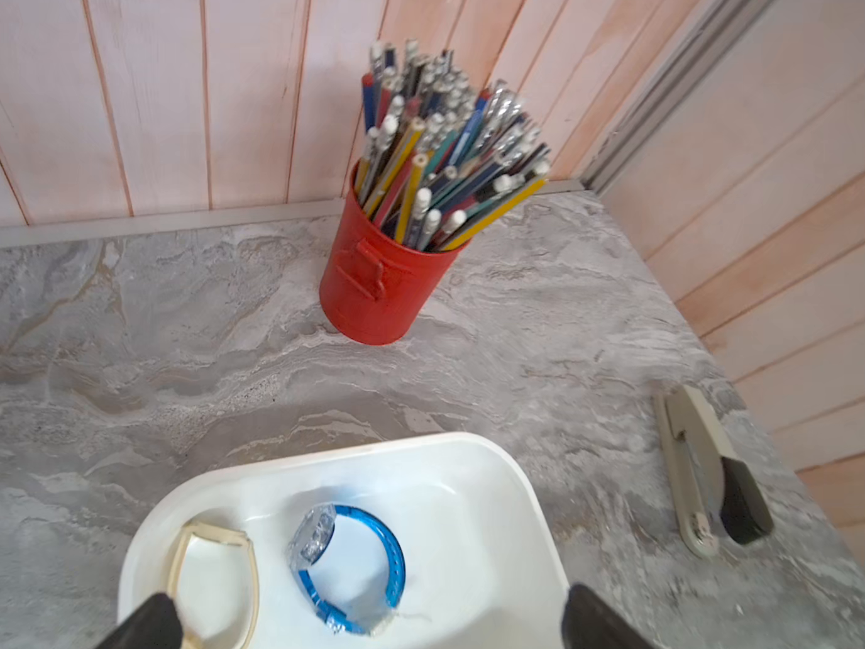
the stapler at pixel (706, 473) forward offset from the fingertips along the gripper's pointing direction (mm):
236
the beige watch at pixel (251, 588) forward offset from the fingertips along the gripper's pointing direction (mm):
110
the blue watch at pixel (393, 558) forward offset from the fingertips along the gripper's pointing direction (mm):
134
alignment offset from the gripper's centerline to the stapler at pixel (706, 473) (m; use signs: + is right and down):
[0.302, 0.162]
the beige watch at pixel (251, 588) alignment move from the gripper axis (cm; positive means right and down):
[-7.2, 13.9]
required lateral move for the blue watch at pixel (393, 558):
right
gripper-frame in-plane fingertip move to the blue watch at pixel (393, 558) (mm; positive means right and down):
[15, 142]
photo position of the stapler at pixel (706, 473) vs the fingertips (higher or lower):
higher
